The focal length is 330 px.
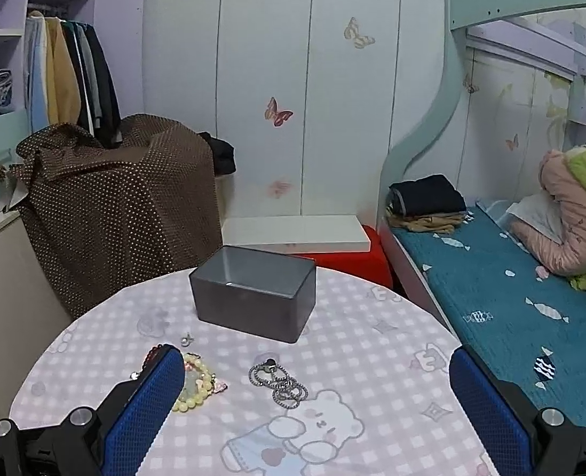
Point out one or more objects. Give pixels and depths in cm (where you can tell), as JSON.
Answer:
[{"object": "silver chain", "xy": [277, 381]}, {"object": "bed", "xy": [557, 335], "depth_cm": 70.3}]

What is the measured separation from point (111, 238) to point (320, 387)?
2.324 ft

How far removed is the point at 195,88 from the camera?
1332mm

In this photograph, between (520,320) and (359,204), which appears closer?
(520,320)

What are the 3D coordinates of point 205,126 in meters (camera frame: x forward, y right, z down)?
(1.412, -0.402, -0.508)

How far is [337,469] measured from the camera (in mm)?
232

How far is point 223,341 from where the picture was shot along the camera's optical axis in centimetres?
39.0

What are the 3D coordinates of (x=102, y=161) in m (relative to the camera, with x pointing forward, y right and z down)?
(0.731, -0.492, -0.200)

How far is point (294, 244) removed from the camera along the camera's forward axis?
133.1 cm

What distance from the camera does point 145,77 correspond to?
4.200ft

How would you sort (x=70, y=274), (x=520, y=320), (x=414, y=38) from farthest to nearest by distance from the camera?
(x=414, y=38), (x=70, y=274), (x=520, y=320)

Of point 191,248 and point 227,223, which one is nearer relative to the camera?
point 191,248

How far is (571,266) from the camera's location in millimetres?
895

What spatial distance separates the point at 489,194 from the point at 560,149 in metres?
0.595

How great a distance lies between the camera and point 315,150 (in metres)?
1.478

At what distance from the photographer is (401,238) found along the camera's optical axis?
130.8 cm

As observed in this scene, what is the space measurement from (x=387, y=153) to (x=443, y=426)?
1385 mm

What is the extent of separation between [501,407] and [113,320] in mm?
480
